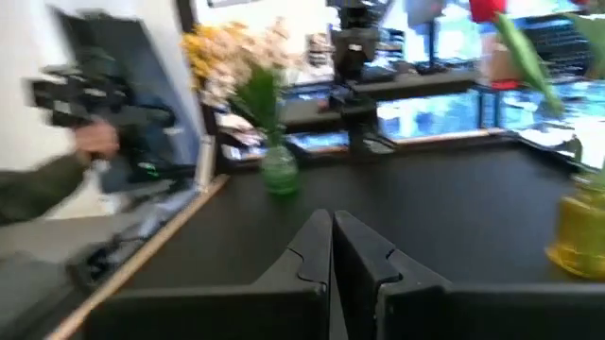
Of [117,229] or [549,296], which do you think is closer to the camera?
[549,296]

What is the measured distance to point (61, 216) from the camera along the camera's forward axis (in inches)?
114.85

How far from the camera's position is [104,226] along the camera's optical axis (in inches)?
104.07

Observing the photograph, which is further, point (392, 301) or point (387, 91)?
point (387, 91)

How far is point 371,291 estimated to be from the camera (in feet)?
0.20

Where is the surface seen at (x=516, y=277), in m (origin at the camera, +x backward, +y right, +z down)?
(-0.322, 0.220, 0.114)

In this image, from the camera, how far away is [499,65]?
2.07m

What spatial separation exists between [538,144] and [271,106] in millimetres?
562

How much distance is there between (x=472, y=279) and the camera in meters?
0.33

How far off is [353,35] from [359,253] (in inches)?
20.53

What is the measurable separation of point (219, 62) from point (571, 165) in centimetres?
63.1

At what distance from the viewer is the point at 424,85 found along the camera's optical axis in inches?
40.32

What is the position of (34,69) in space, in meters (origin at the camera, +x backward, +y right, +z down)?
(-2.428, -2.183, -0.800)

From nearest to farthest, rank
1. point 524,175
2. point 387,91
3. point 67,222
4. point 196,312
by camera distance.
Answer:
point 196,312 → point 524,175 → point 387,91 → point 67,222

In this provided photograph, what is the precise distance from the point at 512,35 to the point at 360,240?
28.7cm

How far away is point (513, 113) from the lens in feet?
9.14

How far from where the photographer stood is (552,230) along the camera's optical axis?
38.8 cm

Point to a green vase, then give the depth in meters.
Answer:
(279,177), 0.612 meters
